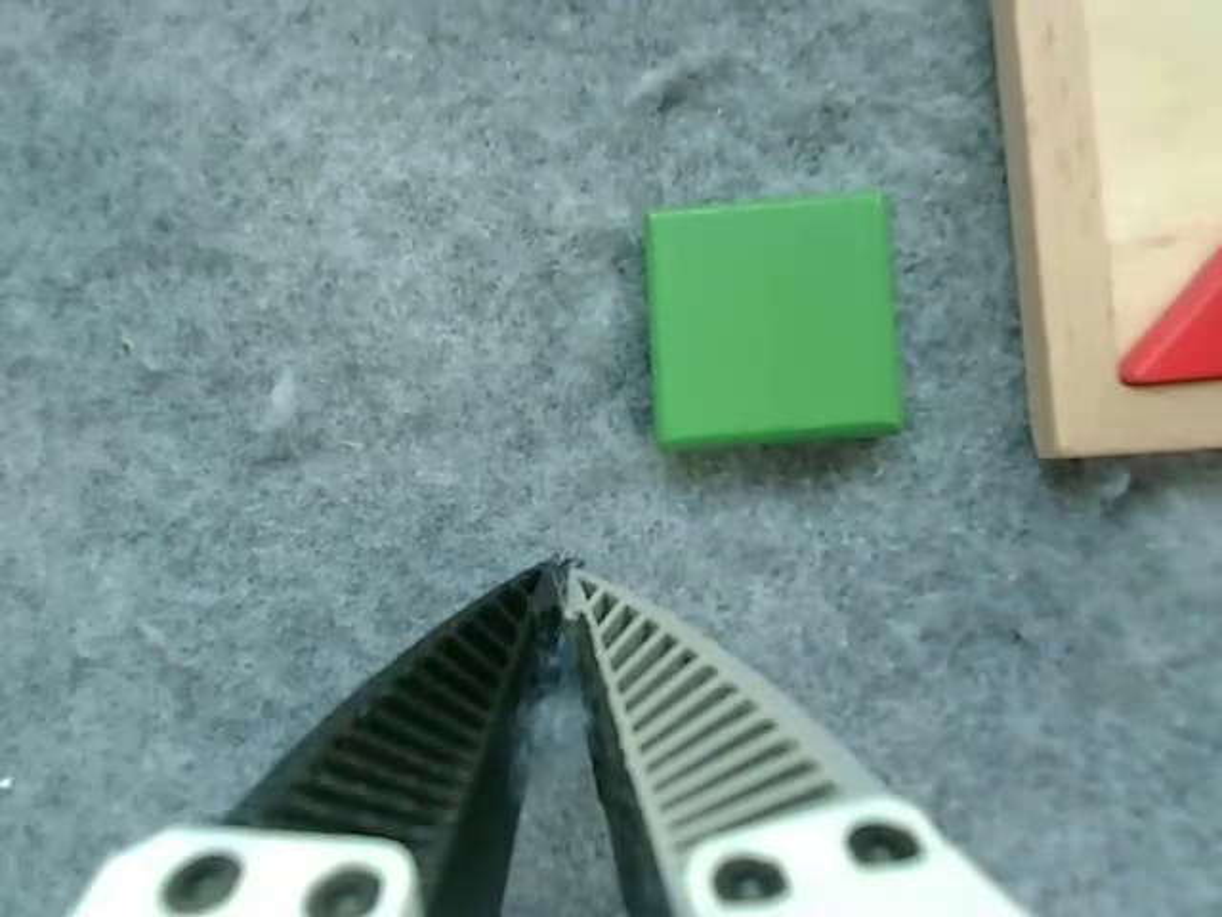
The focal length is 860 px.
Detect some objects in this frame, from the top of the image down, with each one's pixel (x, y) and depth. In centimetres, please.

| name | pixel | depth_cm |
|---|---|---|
| wooden tray | [1112, 109] | 12.5 |
| green square block | [772, 321] | 12.2 |
| red triangle block | [1184, 344] | 11.6 |

